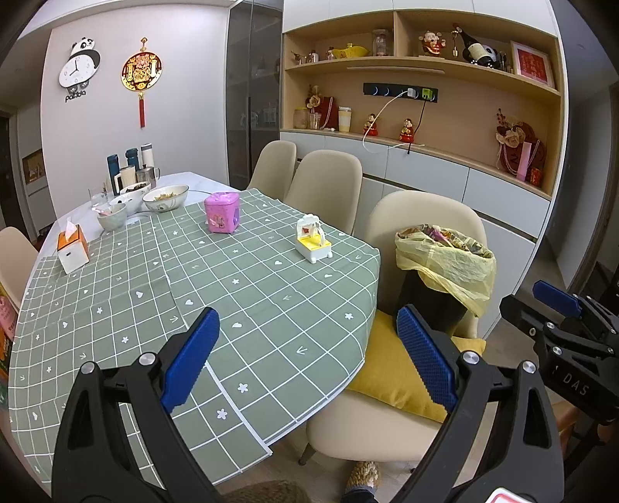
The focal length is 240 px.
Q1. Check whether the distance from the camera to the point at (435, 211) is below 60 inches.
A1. yes

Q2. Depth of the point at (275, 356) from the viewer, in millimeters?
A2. That's 300 millimeters.

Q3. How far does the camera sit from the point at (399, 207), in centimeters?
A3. Roughly 60 centimeters from the viewpoint.

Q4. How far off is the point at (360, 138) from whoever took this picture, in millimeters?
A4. Roughly 1143 millimeters from the viewpoint.

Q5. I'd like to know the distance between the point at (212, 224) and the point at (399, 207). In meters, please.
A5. It's about 0.49 meters.

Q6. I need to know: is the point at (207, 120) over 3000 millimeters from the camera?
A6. no

